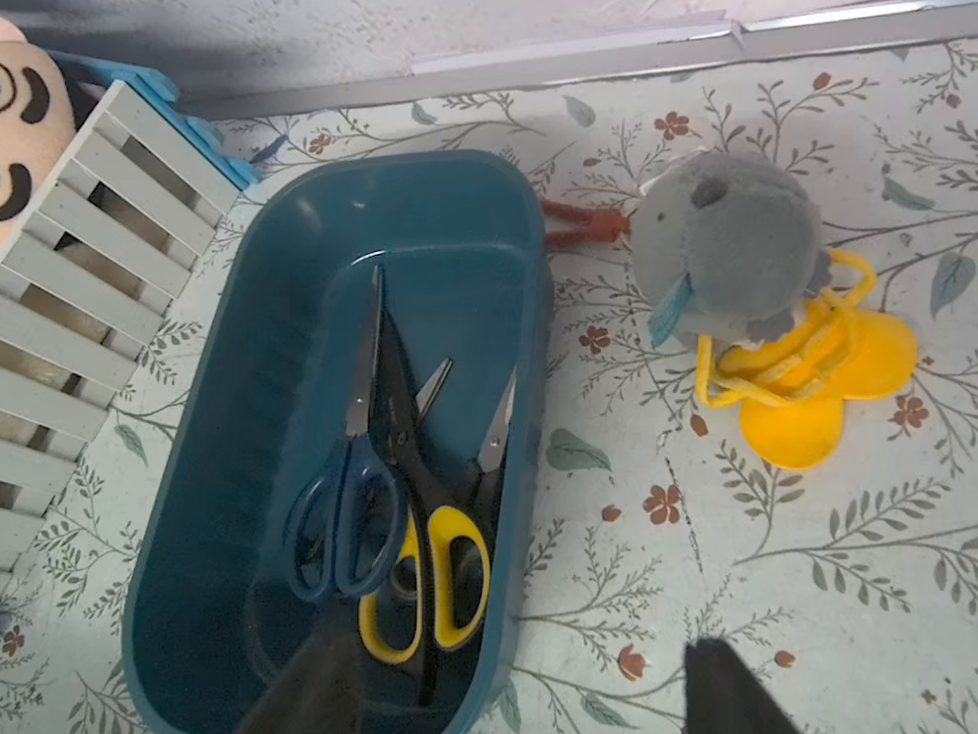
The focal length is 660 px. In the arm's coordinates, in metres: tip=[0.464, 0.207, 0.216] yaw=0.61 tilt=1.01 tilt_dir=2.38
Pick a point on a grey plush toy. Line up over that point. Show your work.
Grey plush toy: pixel (729, 254)
Where the gripper would land: (671, 700)
Error right in the picture ≈ 0.045 m
Error up in the picture ≈ 0.139 m
Picture right, in the arm's axes = (cos(yaw), sin(yaw)) = (cos(0.61), sin(0.61)) = (0.820, 0.573)
Picture up, in the arm's axes = (-sin(yaw), cos(yaw)) = (-0.573, 0.820)
Move = error right * picture right + error up * picture up = 0.045 * (0.820, 0.573) + 0.139 * (-0.573, 0.820) = (-0.043, 0.140) m
New position = tip + move = (0.464, 0.207) + (-0.043, 0.140) = (0.421, 0.347) m
Distance to move = sqrt((-0.043)^2 + 0.140^2) = 0.146 m
Lined up already (within 0.02 m)? 0.146 >= 0.02, so no
